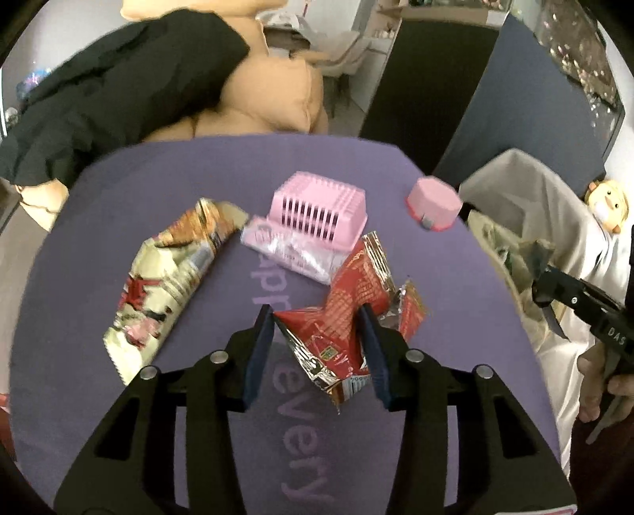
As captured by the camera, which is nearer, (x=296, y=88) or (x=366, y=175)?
(x=366, y=175)

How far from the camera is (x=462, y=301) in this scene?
0.199m

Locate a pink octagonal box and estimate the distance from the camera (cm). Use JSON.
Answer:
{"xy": [433, 202], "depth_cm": 24.3}

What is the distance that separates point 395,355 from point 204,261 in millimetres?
132

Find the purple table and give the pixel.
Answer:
(79, 390)

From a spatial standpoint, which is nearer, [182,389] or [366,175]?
[182,389]

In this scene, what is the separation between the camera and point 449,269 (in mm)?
223

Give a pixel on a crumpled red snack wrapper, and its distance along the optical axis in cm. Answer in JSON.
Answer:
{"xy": [341, 301], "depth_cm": 11.3}

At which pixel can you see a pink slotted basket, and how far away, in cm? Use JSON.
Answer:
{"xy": [317, 209], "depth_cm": 19.2}

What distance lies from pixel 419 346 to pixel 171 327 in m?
0.180

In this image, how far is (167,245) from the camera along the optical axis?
0.501 feet

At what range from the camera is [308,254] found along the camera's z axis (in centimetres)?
18.3

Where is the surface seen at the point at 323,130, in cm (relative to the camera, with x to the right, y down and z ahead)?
(1.8, -24.6, 44.7)

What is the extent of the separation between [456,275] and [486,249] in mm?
98

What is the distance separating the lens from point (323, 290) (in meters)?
0.183

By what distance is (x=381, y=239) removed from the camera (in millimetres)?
230

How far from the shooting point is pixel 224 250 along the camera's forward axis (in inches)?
7.46

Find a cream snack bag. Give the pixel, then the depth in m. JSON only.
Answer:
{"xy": [166, 277], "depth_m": 0.144}

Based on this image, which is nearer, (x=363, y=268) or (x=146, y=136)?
(x=363, y=268)

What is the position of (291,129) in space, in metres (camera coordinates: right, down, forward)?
(-0.040, -0.211, 0.376)

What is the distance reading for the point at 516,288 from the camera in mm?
221

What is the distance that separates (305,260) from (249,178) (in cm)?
13.4

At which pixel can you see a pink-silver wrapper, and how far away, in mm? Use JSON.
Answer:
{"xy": [285, 250], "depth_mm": 188}
